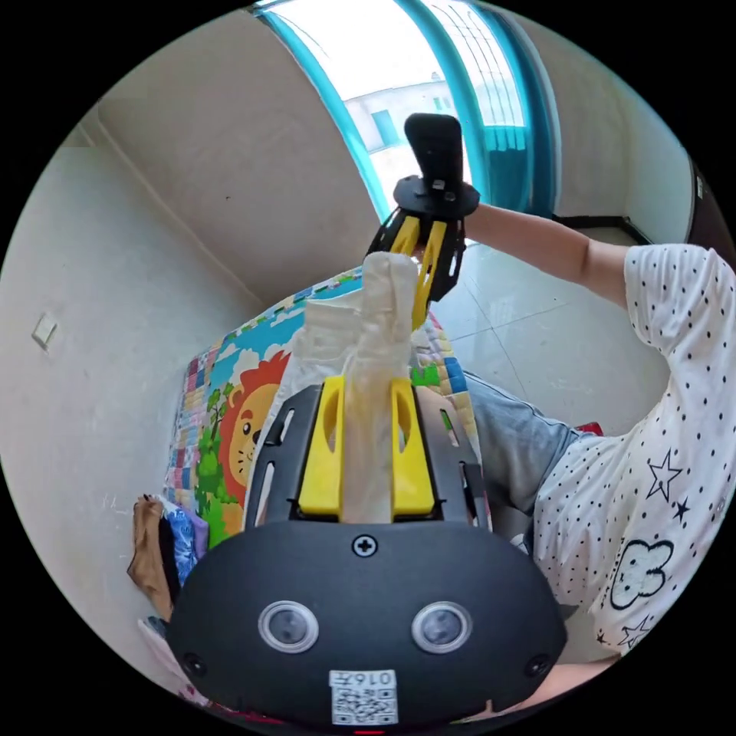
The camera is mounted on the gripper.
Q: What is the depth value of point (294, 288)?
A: Estimated at 222.3 cm.
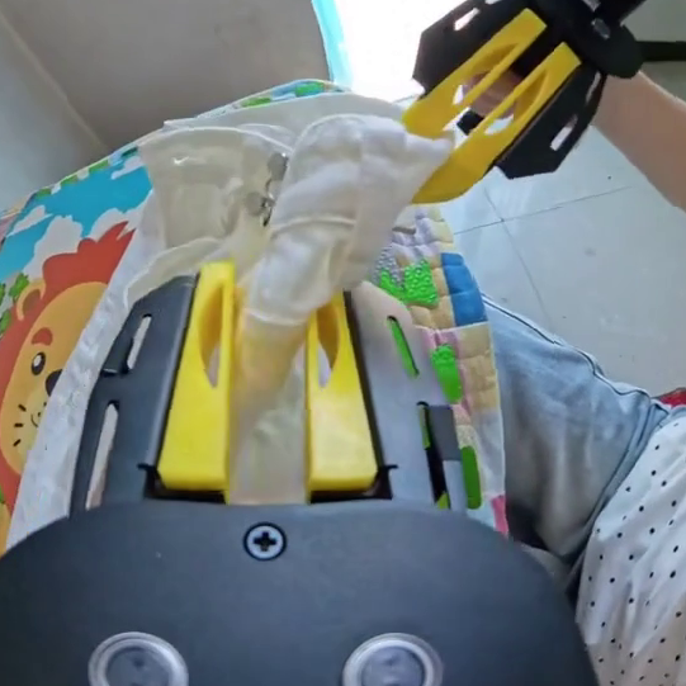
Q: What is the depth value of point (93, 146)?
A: Estimated at 168.3 cm.
